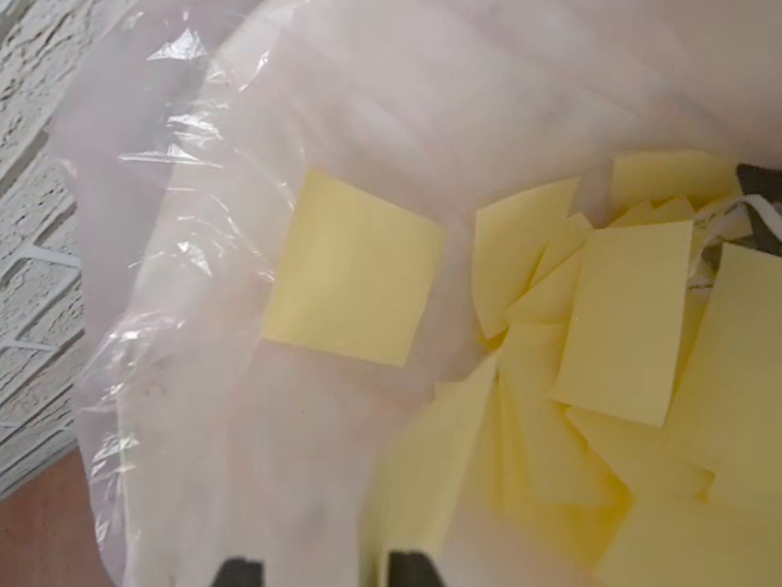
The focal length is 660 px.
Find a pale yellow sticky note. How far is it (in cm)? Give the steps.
Pixel: (631, 288)
Edges: (607, 412), (648, 225)
Apparent size = √((648 − 607)² + (412 − 225)²) = 191 px
True size ≈ 7.6 cm
Distance from the camera = focal length × true size ÷ apparent size = 660 × 7.6 ÷ 191 = 26.3 cm
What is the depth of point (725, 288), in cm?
25.7
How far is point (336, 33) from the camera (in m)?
0.198
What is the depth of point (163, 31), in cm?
20.6
